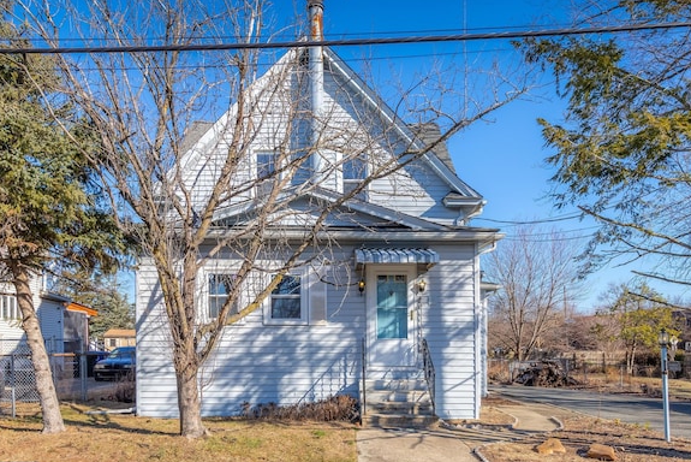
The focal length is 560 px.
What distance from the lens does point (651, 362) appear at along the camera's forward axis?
2560cm

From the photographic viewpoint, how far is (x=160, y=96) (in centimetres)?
842

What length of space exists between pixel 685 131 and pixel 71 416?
11.0m

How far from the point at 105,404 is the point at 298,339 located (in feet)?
15.7

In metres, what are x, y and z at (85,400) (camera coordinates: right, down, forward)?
(-5.93, 3.85, 12.78)

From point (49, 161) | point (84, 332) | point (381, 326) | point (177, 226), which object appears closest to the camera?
point (49, 161)

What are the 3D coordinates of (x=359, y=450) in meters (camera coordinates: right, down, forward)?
(0.21, 3.14, 8.06)

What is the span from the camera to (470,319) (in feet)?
36.0

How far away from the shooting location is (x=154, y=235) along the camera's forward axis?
8052 mm

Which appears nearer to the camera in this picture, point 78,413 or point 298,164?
point 298,164

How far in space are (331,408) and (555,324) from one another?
65.1ft

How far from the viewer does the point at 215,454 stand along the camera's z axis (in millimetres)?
7505

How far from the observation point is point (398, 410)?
10.1 m

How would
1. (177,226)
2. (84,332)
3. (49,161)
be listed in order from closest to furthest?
(49,161) < (177,226) < (84,332)

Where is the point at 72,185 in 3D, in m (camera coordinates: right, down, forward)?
(-3.91, -0.65, 8.03)

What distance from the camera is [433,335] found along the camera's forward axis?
1096 cm

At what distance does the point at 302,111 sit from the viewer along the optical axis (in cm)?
862

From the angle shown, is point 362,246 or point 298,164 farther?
point 362,246

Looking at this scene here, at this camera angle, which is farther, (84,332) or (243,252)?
(84,332)

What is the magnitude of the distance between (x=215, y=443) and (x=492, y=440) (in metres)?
4.29

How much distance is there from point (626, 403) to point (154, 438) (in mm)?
12692

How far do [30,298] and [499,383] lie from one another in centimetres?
1773

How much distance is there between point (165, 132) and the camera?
8471 millimetres
